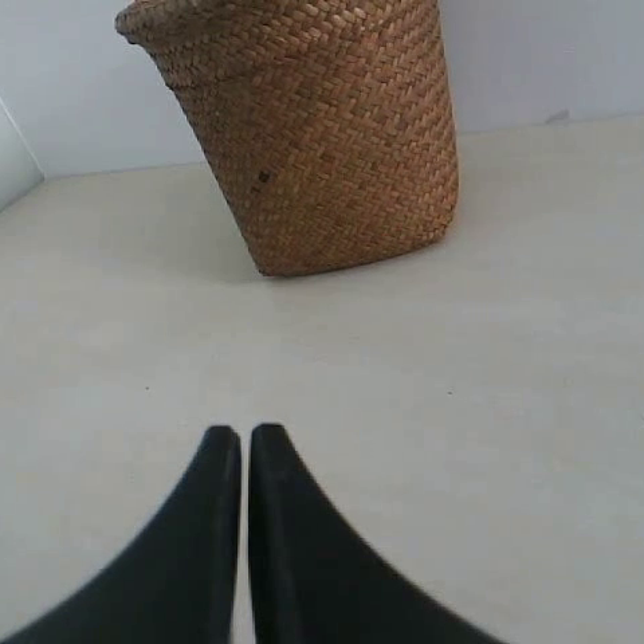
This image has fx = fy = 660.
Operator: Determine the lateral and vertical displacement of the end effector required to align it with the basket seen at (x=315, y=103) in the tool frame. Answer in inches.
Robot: Move 2.0 inches right and 1.4 inches up.
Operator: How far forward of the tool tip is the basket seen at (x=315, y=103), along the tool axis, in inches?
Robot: Roughly 14.8 inches ahead of the tips.
